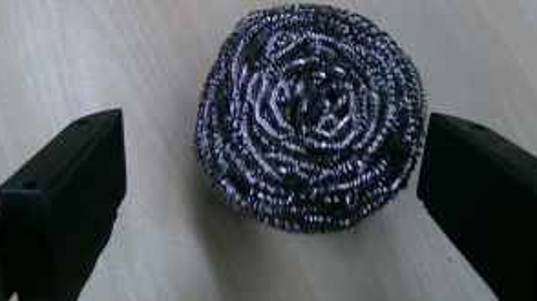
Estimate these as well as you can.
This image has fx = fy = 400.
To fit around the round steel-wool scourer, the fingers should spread 2.1 inches.
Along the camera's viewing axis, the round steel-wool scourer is 3.6 inches out.
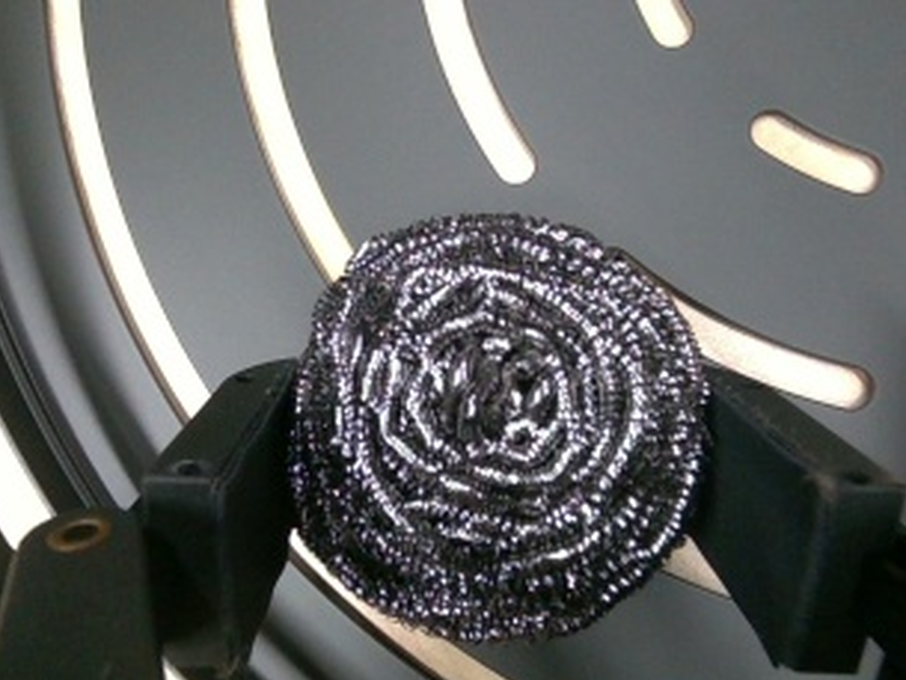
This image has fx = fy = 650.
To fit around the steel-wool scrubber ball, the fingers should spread 1.9 inches.
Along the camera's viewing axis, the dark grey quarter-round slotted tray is 4.7 inches out.
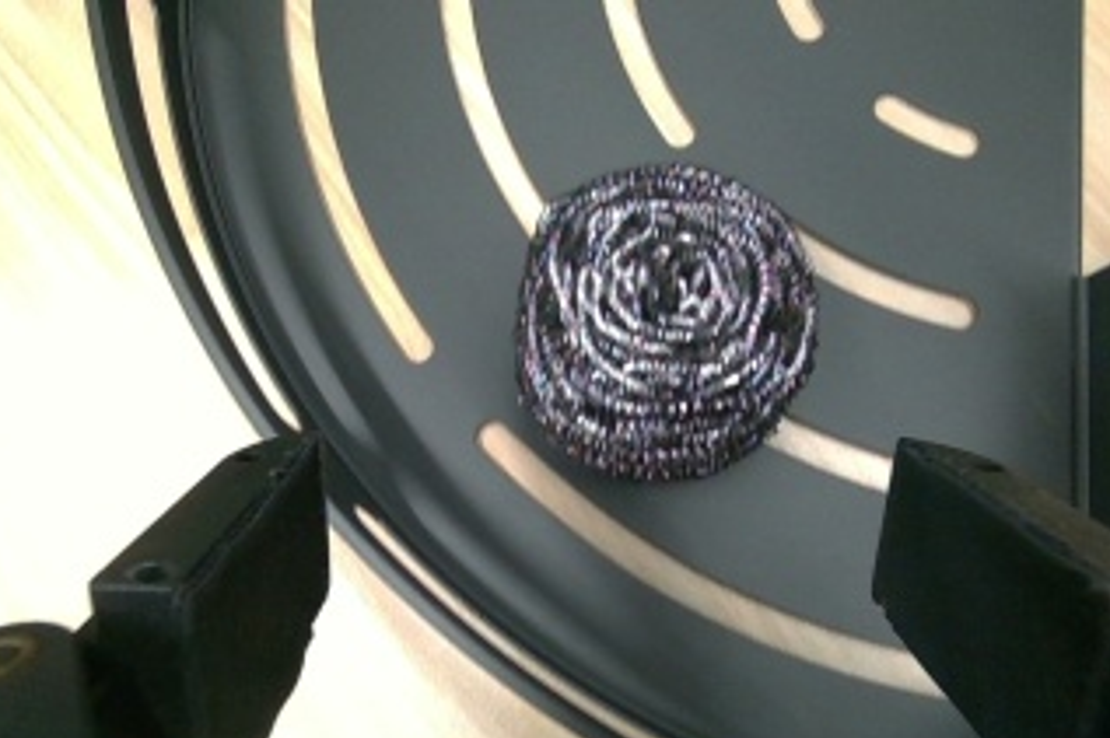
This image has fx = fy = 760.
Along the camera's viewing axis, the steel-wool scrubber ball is 5.3 inches out.
